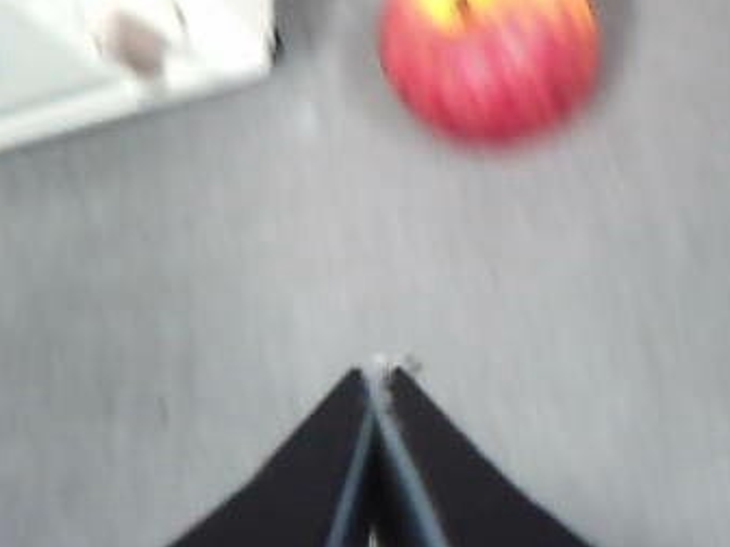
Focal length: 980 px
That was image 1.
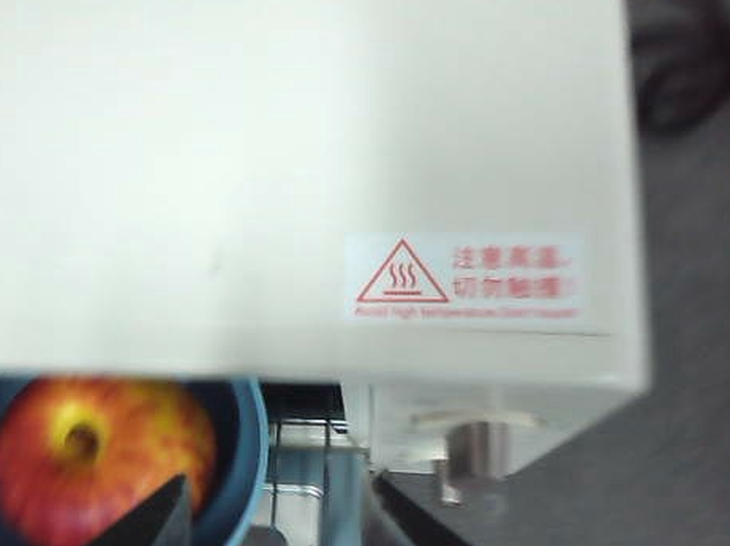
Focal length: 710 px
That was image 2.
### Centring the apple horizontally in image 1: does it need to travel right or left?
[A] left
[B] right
A

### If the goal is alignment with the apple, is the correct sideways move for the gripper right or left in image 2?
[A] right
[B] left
B

